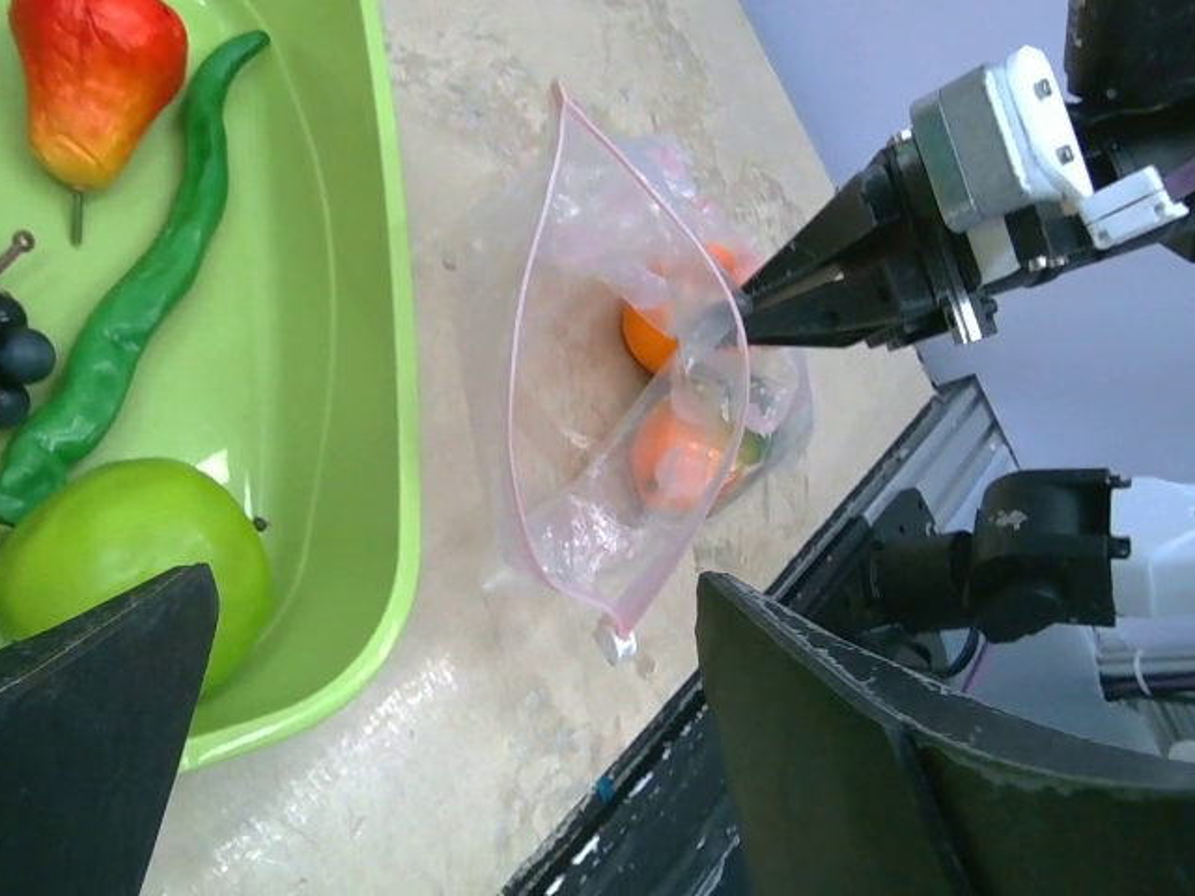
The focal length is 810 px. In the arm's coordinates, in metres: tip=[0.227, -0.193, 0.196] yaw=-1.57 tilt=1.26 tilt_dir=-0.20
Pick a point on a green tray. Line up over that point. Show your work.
Green tray: at (275, 381)
Where the gripper would land: (239, 653)
Offset right in the picture ≈ 0.017 m
Offset up in the picture ≈ 0.117 m
Picture right, in the arm's axes = (cos(yaw), sin(yaw)) = (cos(-1.57), sin(-1.57)) = (0.001, -1.000)
Picture up, in the arm's axes = (-sin(yaw), cos(yaw)) = (1.000, 0.001)
Move = offset right × picture right + offset up × picture up = 0.017 × (0.001, -1.000) + 0.117 × (1.000, 0.001) = (0.117, -0.017) m
New position = tip + move = (0.227, -0.193) + (0.117, -0.017) = (0.344, -0.210) m
Distance to move = √(0.117² + (-0.017)²) = 0.118 m
Already lined up (within 0.02 m)? 0.118 ≥ 0.02, so no
